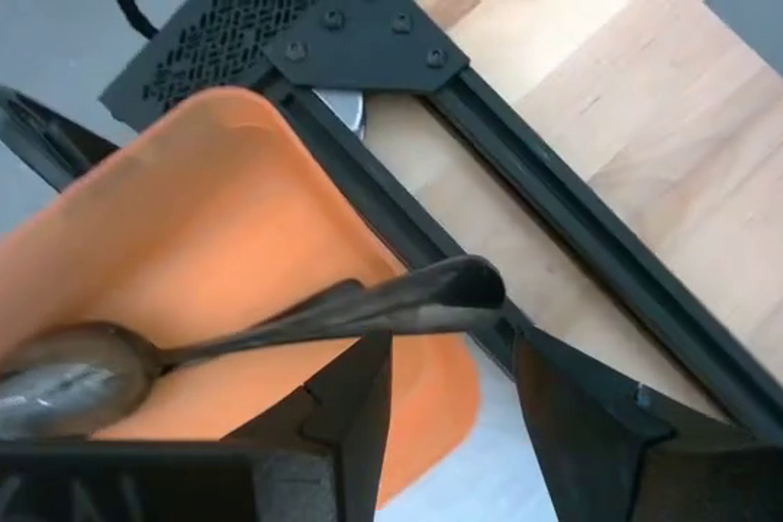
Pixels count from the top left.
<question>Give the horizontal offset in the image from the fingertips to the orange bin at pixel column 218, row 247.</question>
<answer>Left: 9.2 cm</answer>
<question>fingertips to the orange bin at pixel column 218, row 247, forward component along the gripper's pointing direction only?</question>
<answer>About 9.5 cm</answer>
